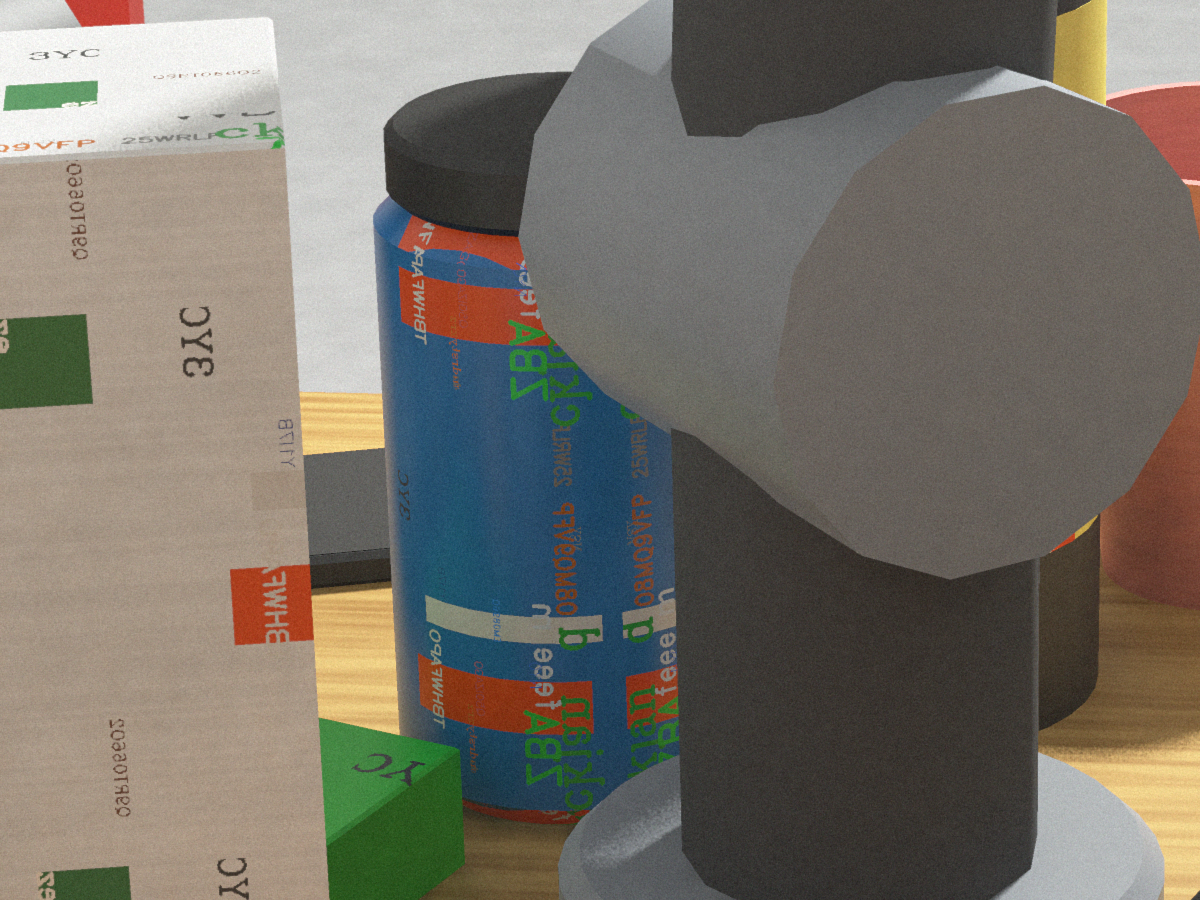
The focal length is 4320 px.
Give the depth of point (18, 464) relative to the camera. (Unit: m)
0.629 m
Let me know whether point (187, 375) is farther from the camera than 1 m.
no
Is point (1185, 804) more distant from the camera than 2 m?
no
